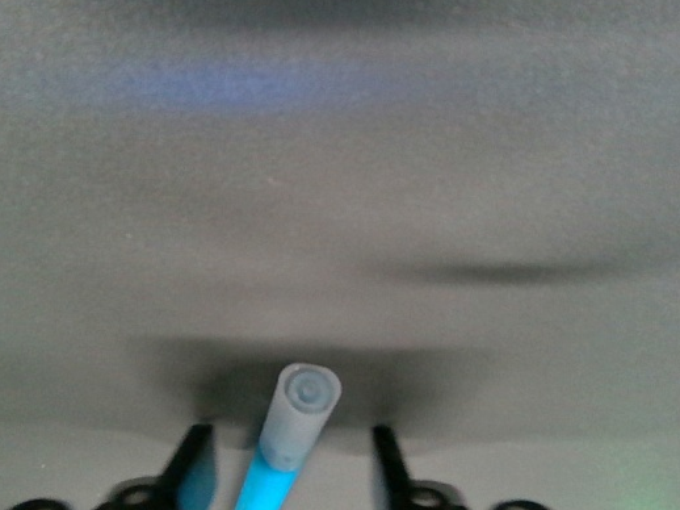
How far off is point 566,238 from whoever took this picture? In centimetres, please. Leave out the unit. 9.0
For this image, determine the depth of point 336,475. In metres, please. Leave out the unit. 0.168
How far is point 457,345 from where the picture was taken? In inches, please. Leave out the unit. 4.4
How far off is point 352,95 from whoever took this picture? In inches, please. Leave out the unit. 2.8
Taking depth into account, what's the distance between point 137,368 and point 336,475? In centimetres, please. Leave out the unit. 8.2
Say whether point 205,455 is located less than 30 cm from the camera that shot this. Yes
